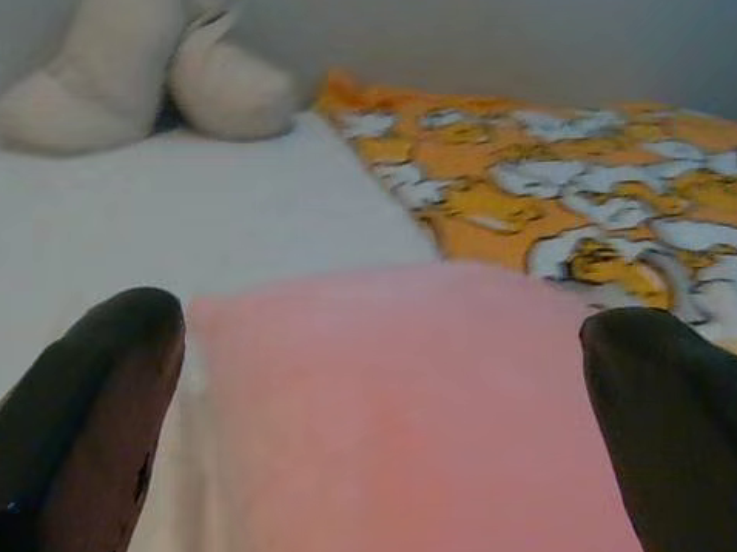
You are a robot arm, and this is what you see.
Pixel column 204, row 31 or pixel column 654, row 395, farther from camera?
Pixel column 204, row 31.
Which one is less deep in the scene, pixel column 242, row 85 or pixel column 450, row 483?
Pixel column 450, row 483.
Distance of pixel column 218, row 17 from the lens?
99.4 cm.
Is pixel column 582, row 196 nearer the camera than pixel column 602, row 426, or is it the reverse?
Pixel column 602, row 426.
